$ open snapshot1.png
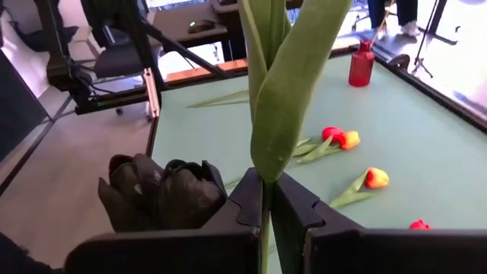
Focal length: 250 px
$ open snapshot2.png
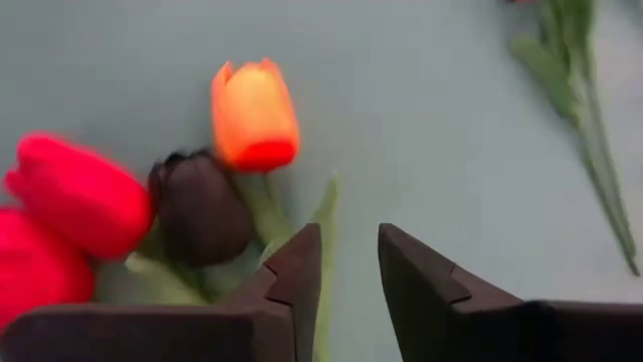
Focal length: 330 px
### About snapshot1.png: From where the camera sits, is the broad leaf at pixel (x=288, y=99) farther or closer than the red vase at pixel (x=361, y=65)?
Closer.

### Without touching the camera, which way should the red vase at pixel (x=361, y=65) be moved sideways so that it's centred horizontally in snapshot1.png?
Left.

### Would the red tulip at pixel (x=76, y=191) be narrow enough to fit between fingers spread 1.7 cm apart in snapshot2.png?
No.

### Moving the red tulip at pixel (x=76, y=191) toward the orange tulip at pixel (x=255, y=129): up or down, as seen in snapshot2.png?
Up.

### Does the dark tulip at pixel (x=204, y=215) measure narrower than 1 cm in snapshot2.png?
No.

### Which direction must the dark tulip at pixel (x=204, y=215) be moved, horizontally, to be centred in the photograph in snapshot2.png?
Right.

